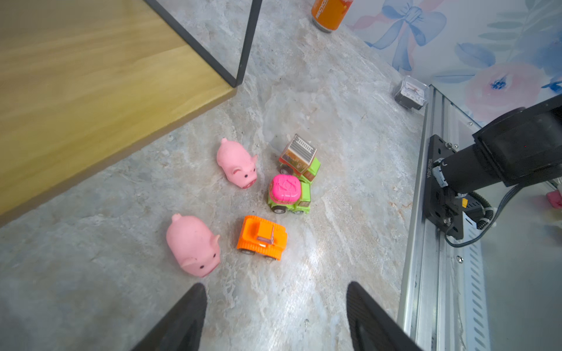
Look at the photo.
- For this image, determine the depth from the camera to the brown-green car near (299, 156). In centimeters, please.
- Roughly 20.5 cm
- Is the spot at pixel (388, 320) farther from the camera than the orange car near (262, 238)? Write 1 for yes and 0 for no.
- 0
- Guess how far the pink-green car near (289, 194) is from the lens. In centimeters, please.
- Roughly 18.7 cm
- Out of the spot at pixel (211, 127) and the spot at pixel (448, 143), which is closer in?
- The spot at pixel (211, 127)
